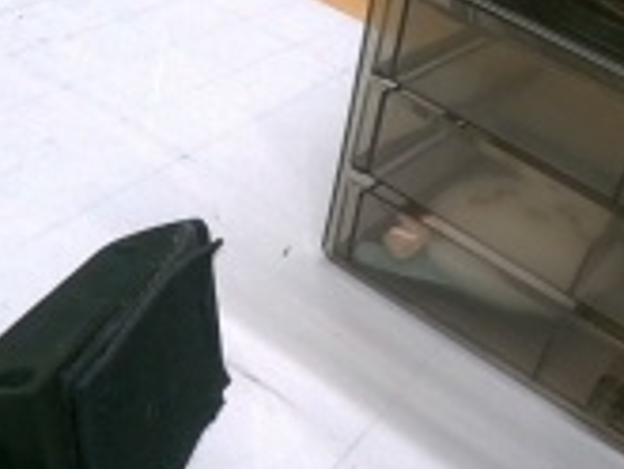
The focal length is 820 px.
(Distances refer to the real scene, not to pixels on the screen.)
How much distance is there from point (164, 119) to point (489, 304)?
0.502 ft

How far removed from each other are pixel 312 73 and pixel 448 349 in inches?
6.60

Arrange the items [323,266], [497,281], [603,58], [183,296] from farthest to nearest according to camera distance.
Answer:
[323,266]
[497,281]
[603,58]
[183,296]

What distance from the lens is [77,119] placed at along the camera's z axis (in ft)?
1.048

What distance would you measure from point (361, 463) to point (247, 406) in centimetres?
3.4

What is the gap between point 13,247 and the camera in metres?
0.263

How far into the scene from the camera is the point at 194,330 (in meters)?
0.097

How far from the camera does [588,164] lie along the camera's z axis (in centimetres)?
20.2

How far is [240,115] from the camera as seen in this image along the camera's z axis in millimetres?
338

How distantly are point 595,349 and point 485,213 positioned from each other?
0.049 meters

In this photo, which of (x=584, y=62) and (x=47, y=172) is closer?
(x=584, y=62)

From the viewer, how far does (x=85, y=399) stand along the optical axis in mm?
72

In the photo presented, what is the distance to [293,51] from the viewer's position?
1.271 ft

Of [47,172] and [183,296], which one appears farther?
[47,172]

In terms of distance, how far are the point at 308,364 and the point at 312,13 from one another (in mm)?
234

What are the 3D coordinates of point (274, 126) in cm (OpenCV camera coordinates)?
(-1.3, -4.3, 33.5)

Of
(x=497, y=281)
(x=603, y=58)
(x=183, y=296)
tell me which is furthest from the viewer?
(x=497, y=281)

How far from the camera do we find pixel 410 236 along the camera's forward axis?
25.0 centimetres

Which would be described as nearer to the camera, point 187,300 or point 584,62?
point 187,300

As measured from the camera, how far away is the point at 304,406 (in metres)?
0.229

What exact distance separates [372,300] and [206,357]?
0.549 feet

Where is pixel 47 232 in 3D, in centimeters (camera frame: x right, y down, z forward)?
(-7.9, 0.0, 27.1)

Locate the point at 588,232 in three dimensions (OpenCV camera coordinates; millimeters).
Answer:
(73, -1, 209)
